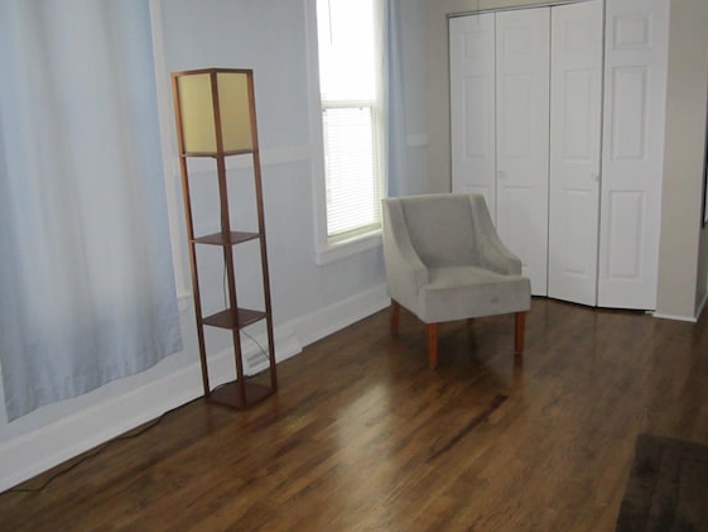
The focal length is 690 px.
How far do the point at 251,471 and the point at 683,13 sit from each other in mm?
3420

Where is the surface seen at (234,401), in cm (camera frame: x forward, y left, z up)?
(327, 57, -64)

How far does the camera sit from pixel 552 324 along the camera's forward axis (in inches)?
168

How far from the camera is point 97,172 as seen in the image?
8.97ft

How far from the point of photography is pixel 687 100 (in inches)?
157

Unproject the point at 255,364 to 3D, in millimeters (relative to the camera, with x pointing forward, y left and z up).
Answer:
(3673, 523, -523)

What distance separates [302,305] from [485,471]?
173 centimetres

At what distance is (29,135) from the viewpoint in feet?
8.14

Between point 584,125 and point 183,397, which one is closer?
point 183,397

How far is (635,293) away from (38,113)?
141 inches

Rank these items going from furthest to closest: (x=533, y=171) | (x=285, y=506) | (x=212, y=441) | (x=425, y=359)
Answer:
1. (x=533, y=171)
2. (x=425, y=359)
3. (x=212, y=441)
4. (x=285, y=506)

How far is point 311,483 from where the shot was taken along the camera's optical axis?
2.59 metres

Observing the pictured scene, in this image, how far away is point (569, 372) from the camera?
3526 millimetres

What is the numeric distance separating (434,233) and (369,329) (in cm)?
74

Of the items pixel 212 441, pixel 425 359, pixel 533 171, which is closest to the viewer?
pixel 212 441

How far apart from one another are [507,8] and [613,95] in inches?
36.0

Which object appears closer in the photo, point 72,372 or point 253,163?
point 72,372

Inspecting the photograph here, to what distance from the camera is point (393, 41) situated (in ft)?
14.5

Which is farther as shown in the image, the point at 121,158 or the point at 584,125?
the point at 584,125

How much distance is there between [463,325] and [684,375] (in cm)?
133

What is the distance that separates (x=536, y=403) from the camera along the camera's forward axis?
3.18 meters

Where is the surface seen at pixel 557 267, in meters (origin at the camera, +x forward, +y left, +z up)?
(4.68, -1.38, -0.01)

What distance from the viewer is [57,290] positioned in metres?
2.64
